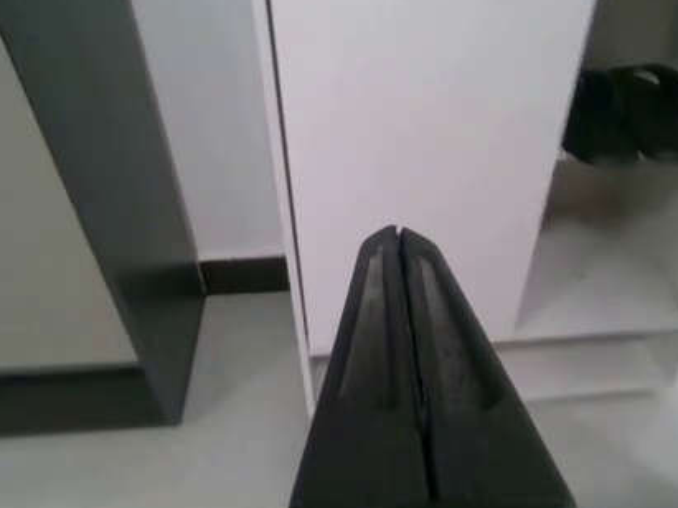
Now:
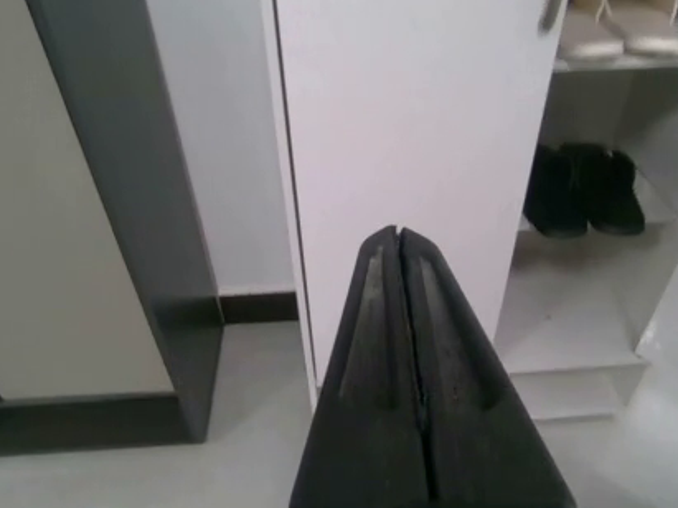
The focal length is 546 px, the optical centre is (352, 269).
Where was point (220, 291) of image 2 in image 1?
[200, 255]
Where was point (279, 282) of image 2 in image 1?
[268, 246]
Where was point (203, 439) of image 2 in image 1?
[177, 421]
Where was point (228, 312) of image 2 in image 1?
[211, 281]
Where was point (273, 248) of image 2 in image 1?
[259, 203]
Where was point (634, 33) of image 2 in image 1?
out of view
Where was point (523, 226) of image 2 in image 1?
[562, 160]
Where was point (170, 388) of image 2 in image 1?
[133, 359]
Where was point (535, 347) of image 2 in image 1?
[566, 309]
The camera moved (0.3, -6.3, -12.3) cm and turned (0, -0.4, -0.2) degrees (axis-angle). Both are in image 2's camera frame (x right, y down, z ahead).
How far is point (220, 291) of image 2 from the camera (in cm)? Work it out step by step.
In image 1: (200, 255)
Lens distortion: small
Corrected for the turn = (200, 255) rotated by (0, 0.4, 0.2) degrees = (204, 255)
Parallax in y = 255 − 291 = -36 px
Pixels from centre = 255 − 269 = -14 px
Depth = (focal length × move down − pixels from centre × move ahead) / parallax = (546 × (-6.3) − (-14) × (-12.3)) / (-36) = (-3439.8 − 172.2) / (-36) = -3612 / (-36) = 100.3 cm
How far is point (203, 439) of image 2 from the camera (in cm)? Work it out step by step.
In image 1: (177, 421)
Lens distortion: small
Corrected for the turn = (177, 421) rotated by (0, 0.4, 0.2) degrees = (181, 420)
Parallax in x = 181 − 203 = -22 px
Pixels from centre = 181 − 352 = -171 px
Depth = (focal length × move right − pixels from centre × move ahead) / parallax = (546 × 0.3 − (-171) × (-12.3)) / (-22) = (163.8 − 2103.3) / (-22) = -1939.5 / (-22) = 88.2 cm
